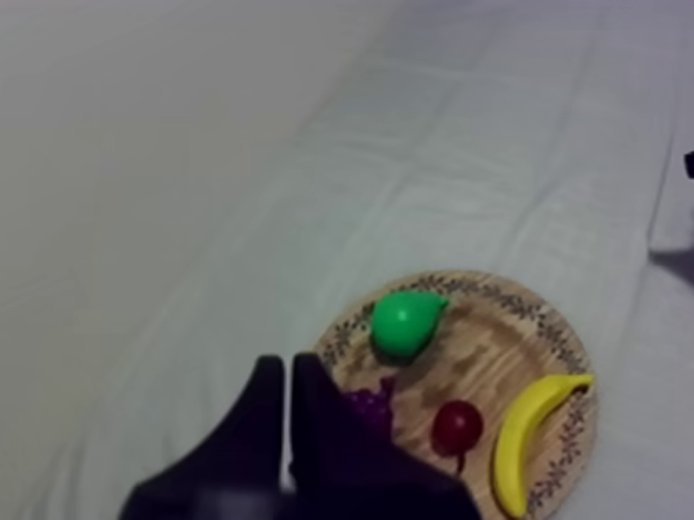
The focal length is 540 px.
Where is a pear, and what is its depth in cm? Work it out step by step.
Location: (406, 321)
Edges: (386, 356), (418, 290)
Apparent size = sqrt((418 - 386)**2 + (356 - 290)**2) = 73 px
True size ~ 7.8 cm
Distance = focal length * true size / apparent size = 540 * 7.8 / 73 = 57.7 cm
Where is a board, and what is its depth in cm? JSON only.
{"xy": [527, 346], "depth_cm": 52.7}
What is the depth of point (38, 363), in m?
0.615
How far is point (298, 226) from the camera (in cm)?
74.2
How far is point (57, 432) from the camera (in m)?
0.659
